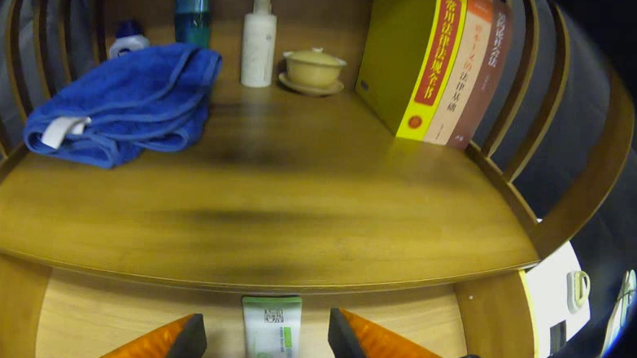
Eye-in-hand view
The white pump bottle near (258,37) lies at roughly 11.9 in from the camera.
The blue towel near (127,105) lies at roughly 6.3 in from the camera.
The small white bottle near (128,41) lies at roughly 9.9 in from the camera.
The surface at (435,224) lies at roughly 7.7 in from the camera.
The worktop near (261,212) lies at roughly 6.5 in from the camera.
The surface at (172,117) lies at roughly 7.0 in from the camera.
